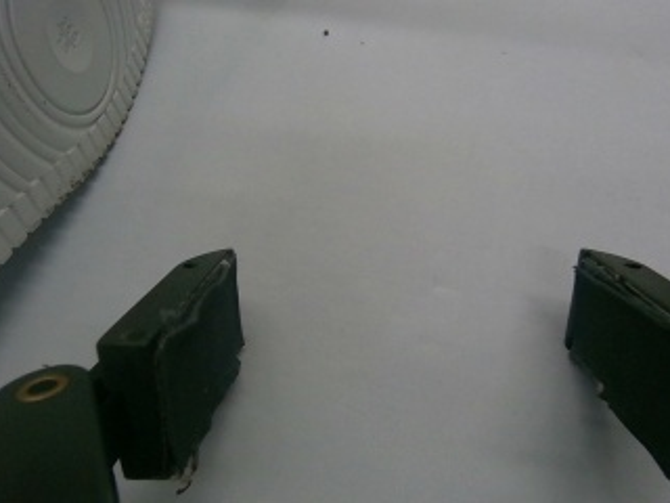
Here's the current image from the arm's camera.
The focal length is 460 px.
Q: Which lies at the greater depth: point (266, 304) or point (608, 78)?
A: point (608, 78)
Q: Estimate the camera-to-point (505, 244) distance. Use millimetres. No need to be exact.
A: 115mm
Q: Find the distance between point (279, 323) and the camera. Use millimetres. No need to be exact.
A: 108mm
